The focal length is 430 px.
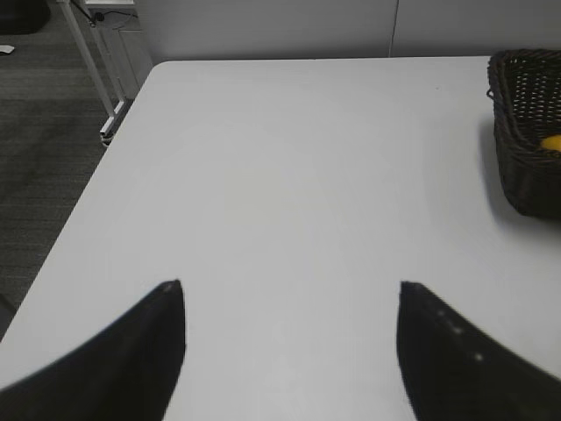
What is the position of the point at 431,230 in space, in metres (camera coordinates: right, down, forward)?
(0.153, 0.033, 0.445)

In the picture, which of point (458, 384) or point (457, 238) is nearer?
point (458, 384)

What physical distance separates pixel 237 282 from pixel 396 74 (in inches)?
16.38

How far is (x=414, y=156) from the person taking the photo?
0.52m

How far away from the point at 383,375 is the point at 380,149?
0.920 ft

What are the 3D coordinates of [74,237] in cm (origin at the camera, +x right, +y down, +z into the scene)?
(-22.5, 4.2, 46.9)

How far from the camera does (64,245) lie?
1.515 ft

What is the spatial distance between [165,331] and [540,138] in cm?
53.9

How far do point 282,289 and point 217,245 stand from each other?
3.47 inches

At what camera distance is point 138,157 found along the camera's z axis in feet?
1.82

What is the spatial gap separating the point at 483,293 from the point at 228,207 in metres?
0.27

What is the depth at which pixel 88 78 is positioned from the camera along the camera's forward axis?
207.4 cm

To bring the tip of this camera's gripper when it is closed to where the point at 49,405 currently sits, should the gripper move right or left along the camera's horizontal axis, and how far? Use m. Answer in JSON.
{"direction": "left", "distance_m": 0.037}

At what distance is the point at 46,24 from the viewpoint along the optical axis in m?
2.52

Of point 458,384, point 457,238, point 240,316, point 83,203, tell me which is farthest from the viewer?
point 83,203

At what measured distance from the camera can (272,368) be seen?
357 millimetres

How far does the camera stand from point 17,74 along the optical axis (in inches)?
84.69

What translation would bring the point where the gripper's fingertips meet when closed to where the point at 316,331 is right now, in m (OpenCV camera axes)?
(0.027, 0.084, 0.256)

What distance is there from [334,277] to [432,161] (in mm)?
204

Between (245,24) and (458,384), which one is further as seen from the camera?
(245,24)

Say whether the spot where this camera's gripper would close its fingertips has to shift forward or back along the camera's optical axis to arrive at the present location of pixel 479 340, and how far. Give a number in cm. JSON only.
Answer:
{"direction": "back", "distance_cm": 3.3}

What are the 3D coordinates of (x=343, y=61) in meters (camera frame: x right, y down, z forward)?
(0.096, -0.218, 0.689)

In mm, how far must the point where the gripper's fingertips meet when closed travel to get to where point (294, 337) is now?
269

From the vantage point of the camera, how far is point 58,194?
1.54 metres

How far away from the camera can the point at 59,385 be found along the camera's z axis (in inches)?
2.77

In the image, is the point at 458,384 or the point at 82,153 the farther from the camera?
the point at 82,153

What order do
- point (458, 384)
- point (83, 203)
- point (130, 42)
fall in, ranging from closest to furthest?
point (458, 384), point (83, 203), point (130, 42)
